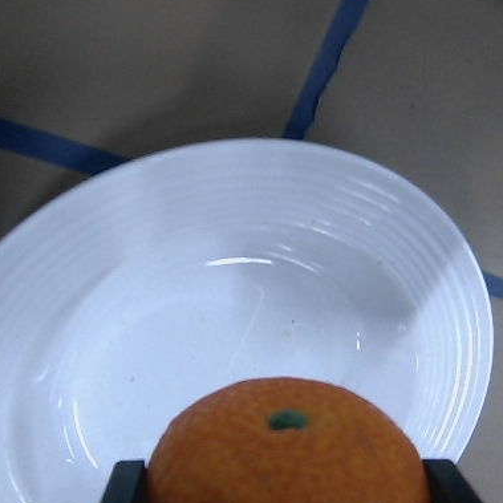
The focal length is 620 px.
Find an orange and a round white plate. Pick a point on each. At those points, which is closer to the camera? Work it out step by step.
Orange: pixel (286, 482), depth ~ 13.3 cm
Round white plate: pixel (199, 267), depth ~ 22.7 cm
Compare the depths: 13.3 < 22.7
Closer to the camera: orange
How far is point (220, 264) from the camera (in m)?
0.23
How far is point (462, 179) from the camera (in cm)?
25.7
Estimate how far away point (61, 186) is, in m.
0.22
